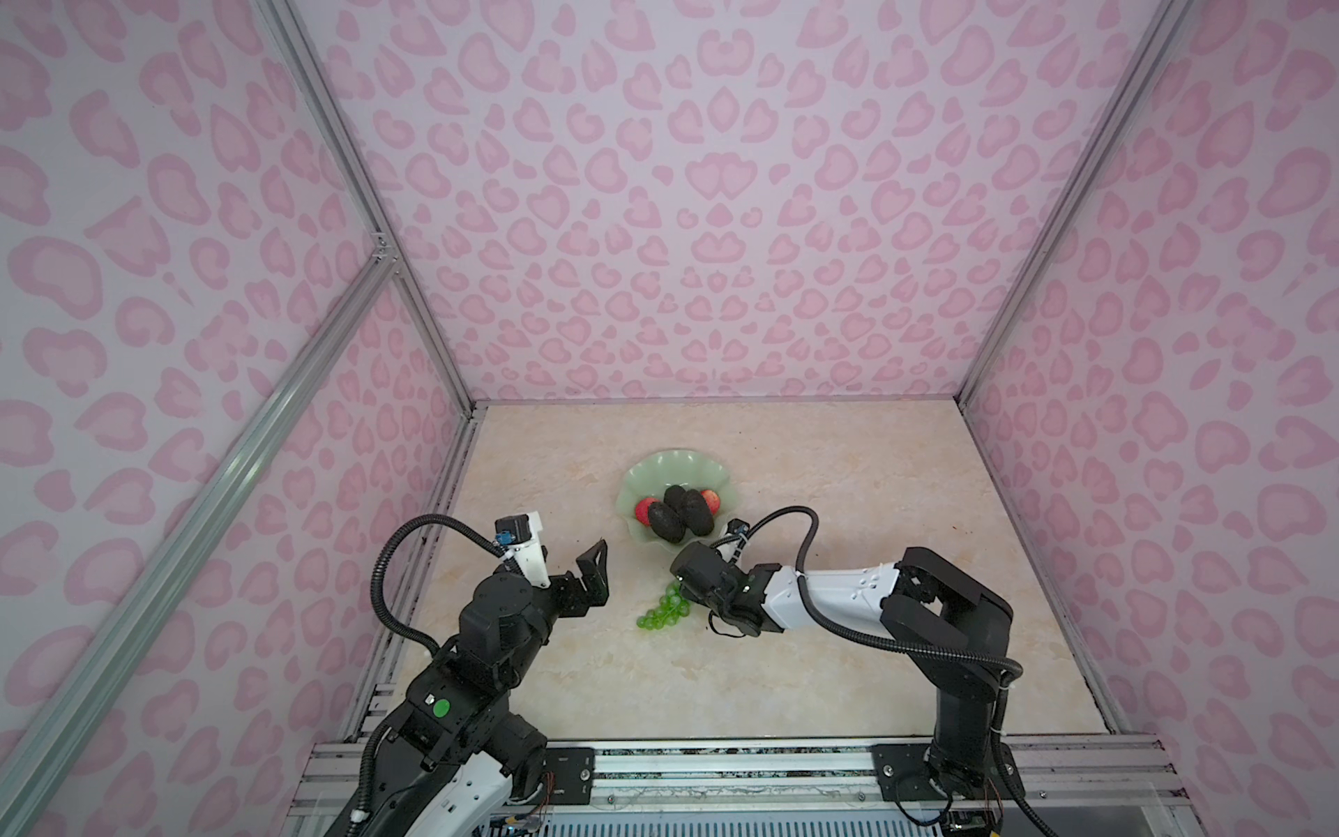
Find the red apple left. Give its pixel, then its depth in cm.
(642, 507), 98.9 cm
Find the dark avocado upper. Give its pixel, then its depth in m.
(666, 524), 0.942 m
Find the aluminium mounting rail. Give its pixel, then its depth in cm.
(808, 772), 75.9 cm
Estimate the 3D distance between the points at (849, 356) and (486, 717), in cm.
98.9
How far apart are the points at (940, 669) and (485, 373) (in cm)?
107.8
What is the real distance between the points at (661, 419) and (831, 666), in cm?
62.4
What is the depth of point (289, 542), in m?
0.750
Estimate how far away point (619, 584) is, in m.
0.944
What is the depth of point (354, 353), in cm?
89.4
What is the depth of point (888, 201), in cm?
91.9
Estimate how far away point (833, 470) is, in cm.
110.6
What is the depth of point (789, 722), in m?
0.799
